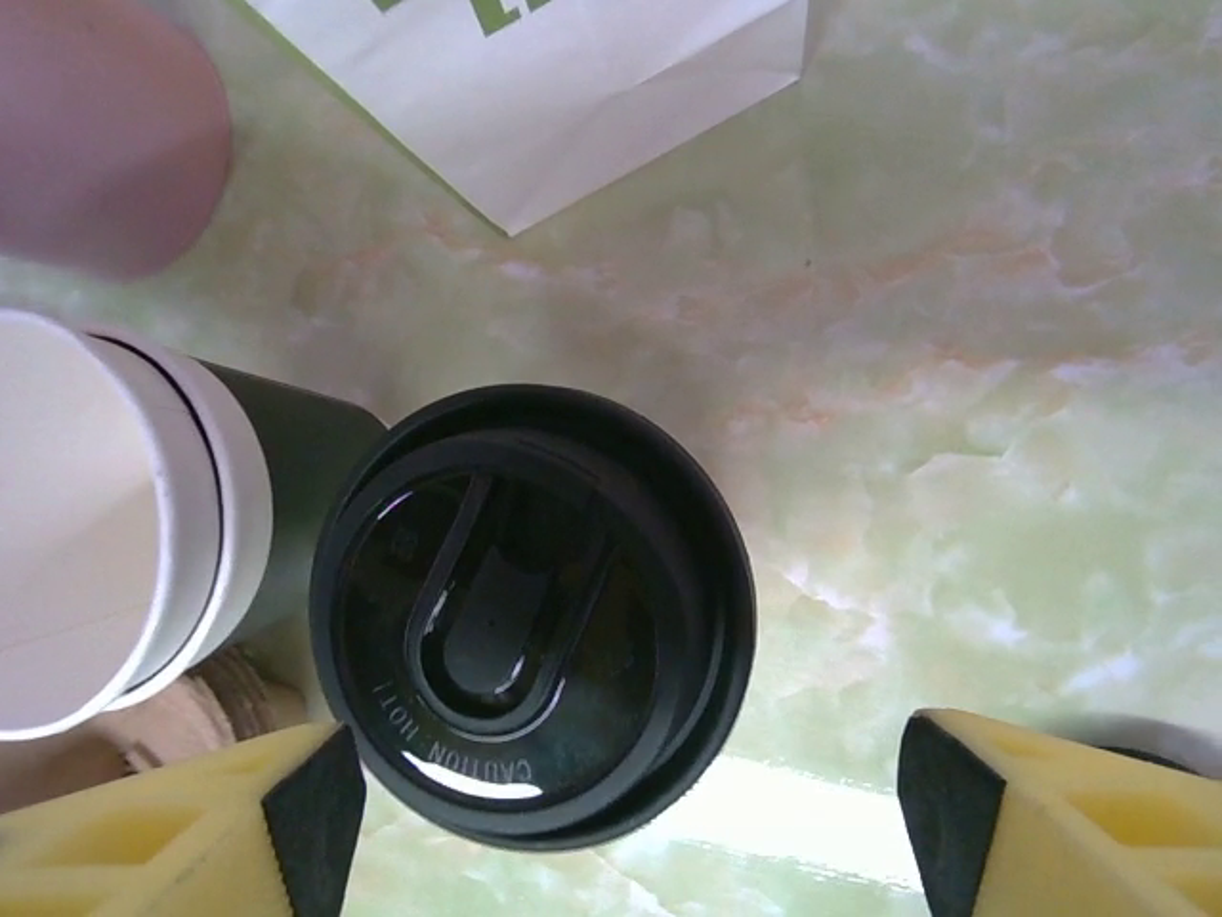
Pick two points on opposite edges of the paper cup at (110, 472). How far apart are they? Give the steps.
Physical size: about 7.1 cm
Edge pixels: (110, 344), (110, 703)
Size in the image = 703 - 344 = 359 px
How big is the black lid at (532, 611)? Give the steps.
Physical size: about 8.4 cm
Edge pixels: (532, 386), (532, 847)
Size in the image = 847 - 386 = 461 px
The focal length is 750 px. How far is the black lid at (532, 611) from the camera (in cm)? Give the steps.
Depth = focal length * physical size / size in the image = 750 * 8.4 / 461 = 13.7 cm
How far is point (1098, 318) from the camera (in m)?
0.215
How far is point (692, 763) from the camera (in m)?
0.133
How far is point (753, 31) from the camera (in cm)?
19.5
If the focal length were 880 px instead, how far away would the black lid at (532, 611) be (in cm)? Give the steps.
Depth = focal length * physical size / size in the image = 880 * 8.4 / 461 = 16.0 cm
